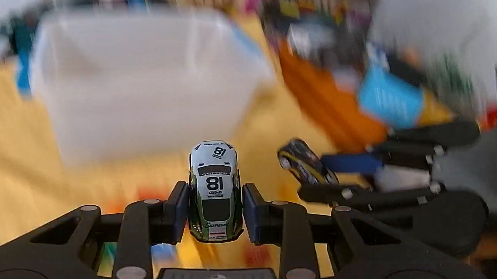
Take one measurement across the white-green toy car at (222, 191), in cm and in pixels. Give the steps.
Actual span ≈ 2.4 cm
Opposite edges: (191, 193), (240, 190)
Span in the image = √((240 − 191)² + (193 − 190)²) = 49 px
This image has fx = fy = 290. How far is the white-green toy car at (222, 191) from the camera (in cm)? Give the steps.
Distance = focal length × actual span / span in the image = 290 × 2.4 / 49 = 14.2 cm
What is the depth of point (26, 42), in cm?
51.4
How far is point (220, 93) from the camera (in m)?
0.332
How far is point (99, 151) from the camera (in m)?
0.323
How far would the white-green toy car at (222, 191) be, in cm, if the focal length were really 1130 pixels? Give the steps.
Distance = focal length × actual span / span in the image = 1130 × 2.4 / 49 = 55.3 cm
